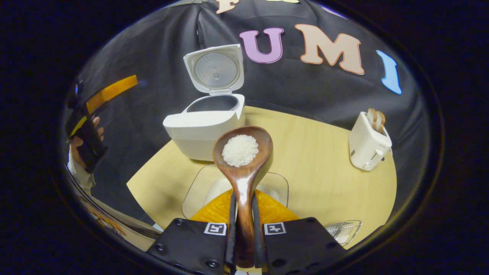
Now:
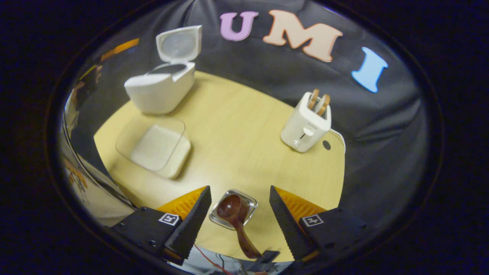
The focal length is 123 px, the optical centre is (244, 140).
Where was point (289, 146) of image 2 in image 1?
[359, 168]
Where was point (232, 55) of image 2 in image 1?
[270, 82]
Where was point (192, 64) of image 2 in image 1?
[240, 95]
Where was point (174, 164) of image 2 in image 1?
hidden
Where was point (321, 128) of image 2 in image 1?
[387, 145]
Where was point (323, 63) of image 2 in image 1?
[359, 76]
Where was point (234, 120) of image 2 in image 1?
[309, 156]
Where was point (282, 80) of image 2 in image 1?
[328, 102]
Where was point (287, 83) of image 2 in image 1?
[333, 104]
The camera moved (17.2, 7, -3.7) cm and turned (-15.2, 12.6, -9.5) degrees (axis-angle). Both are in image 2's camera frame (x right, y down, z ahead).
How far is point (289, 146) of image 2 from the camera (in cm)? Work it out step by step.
In image 1: (359, 168)
Lens distortion: too large to triangulate
Depth by eye ≈ 45.0 cm
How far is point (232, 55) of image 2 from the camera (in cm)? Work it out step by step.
In image 1: (270, 82)
Lens distortion: too large to triangulate
Depth by eye ≈ 57.9 cm
